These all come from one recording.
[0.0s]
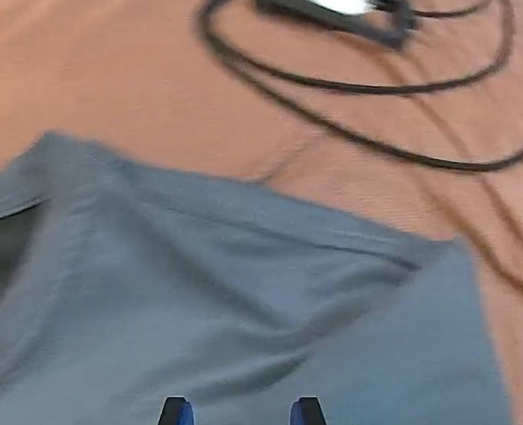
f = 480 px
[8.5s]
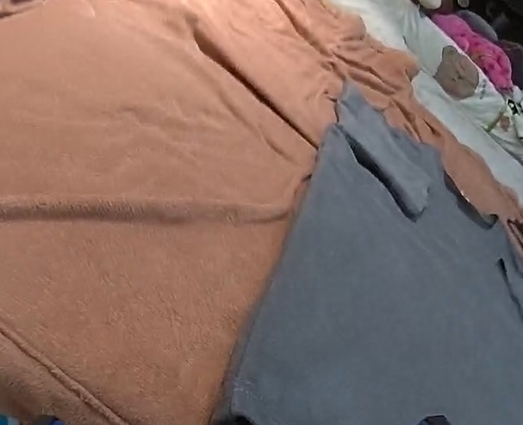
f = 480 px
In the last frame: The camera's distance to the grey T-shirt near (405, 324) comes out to 32.7cm.
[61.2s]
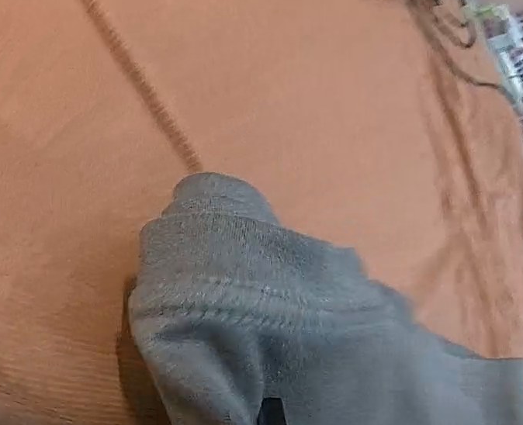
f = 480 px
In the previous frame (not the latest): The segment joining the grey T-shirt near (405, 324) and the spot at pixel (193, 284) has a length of 17.5cm.
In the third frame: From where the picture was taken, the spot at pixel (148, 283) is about 10.3cm away.
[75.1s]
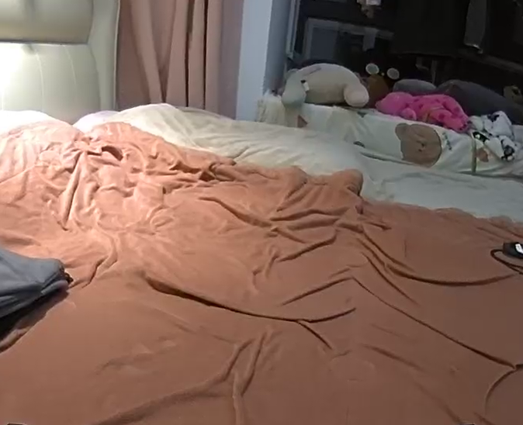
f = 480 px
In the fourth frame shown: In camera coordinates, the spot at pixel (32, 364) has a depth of 44.0cm.
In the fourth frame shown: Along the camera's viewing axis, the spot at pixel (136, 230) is 87.9cm out.
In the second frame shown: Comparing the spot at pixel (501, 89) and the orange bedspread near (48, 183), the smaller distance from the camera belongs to the orange bedspread near (48, 183).
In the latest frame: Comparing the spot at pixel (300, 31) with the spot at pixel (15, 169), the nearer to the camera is the spot at pixel (15, 169).
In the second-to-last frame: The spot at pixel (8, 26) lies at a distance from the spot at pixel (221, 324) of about 11.5cm.
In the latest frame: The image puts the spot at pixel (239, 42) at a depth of 184.4cm.
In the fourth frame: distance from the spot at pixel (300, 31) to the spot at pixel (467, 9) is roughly 98.5cm
